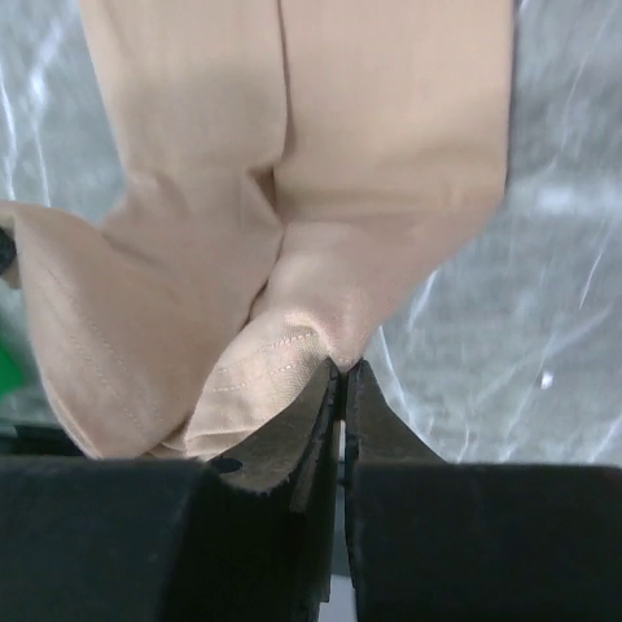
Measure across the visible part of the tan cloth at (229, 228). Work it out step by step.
True span ≈ 19.7 cm
Endpoints: (8, 228), (480, 228)
Span in pixels = 480 − 8 = 472 px
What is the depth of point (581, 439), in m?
0.30
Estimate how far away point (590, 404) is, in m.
0.28
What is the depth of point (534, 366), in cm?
28.4
